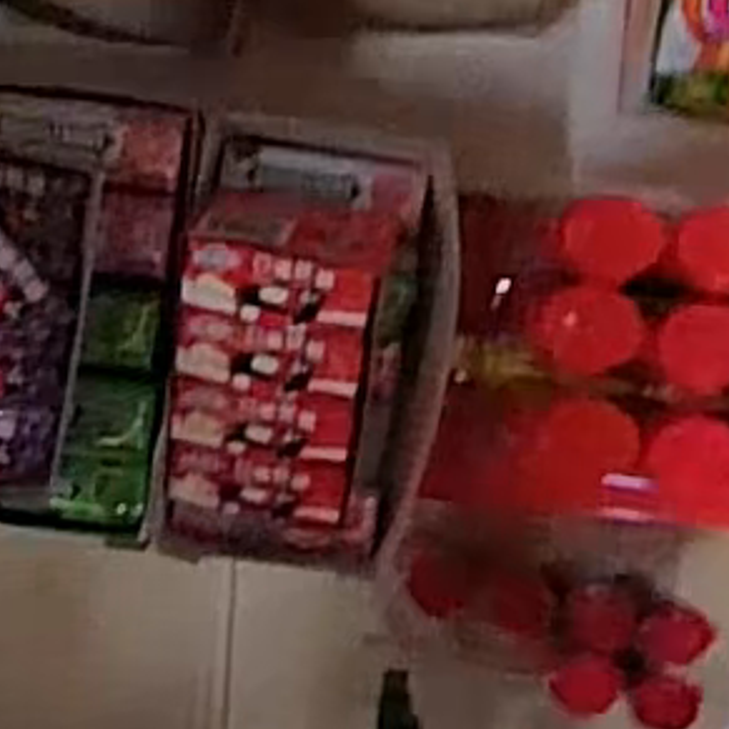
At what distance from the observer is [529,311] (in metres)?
0.523

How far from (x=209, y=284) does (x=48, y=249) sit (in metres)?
0.056

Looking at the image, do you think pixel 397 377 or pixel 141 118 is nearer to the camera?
pixel 141 118

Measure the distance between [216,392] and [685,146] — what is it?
275mm

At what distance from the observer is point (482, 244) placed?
0.575m

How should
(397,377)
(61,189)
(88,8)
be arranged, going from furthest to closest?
(88,8) → (397,377) → (61,189)

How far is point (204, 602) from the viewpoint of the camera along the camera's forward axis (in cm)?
78.9

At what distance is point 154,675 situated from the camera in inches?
31.26

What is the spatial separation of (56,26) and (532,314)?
0.270 m

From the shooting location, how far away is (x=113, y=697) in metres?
0.793

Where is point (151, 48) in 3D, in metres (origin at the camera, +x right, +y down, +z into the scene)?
(-0.099, -0.147, 0.664)

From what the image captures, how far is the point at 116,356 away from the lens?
1.696ft

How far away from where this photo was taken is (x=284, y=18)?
0.664 meters

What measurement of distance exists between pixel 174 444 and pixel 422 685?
1.036 ft

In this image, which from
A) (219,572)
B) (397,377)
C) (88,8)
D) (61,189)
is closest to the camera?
(61,189)

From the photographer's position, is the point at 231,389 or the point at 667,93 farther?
the point at 667,93

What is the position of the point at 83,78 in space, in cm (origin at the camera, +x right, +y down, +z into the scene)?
(-13.1, -13.3, 66.2)

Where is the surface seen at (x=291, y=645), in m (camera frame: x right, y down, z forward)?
(-0.040, 0.154, 0.783)

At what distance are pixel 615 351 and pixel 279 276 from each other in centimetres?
12.1

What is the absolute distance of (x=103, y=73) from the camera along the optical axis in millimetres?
665

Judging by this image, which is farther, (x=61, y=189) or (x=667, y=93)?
(x=667, y=93)

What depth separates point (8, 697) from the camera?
0.790m

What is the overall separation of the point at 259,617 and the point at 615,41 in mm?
354
